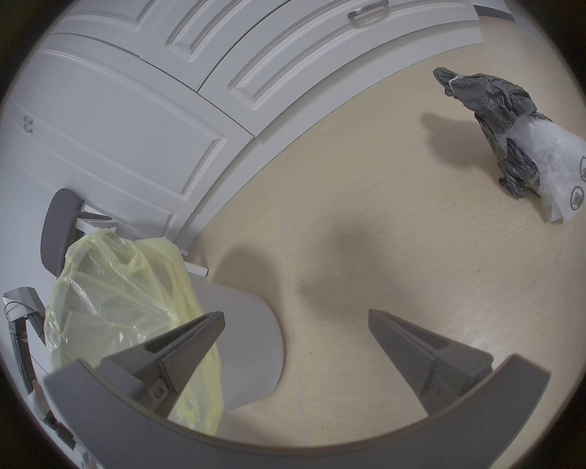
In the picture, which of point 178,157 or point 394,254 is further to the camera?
point 178,157

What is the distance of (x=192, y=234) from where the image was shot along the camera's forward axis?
0.71 metres

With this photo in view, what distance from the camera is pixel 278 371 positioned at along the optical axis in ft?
0.54

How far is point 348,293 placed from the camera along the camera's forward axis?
0.17 m

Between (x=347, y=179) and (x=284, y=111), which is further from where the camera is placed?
(x=284, y=111)

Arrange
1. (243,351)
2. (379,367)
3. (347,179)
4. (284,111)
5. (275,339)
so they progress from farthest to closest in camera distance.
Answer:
(284,111) → (347,179) → (275,339) → (243,351) → (379,367)

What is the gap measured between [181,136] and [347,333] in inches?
21.00

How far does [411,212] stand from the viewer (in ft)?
0.48

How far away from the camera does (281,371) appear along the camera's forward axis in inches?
6.65

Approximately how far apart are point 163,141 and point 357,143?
18.86 inches

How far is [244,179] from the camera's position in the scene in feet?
1.61

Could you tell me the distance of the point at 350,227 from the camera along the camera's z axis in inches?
7.68

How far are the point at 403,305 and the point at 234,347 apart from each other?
6.74 inches

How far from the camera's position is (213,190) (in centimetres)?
50.7

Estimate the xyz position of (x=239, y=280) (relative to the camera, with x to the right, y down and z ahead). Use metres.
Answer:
(-0.114, 0.098, 0.321)

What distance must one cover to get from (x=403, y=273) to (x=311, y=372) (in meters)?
0.15

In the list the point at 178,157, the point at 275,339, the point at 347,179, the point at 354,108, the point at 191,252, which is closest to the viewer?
the point at 275,339

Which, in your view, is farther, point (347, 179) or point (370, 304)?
point (347, 179)

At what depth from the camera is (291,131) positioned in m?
0.37

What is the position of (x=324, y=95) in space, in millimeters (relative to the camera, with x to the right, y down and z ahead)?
(74, -324, 293)

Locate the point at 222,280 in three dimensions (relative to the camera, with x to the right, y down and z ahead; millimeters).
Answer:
(-181, 118, 375)

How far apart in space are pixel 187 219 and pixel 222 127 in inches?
17.77

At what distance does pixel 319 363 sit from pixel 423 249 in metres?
0.17
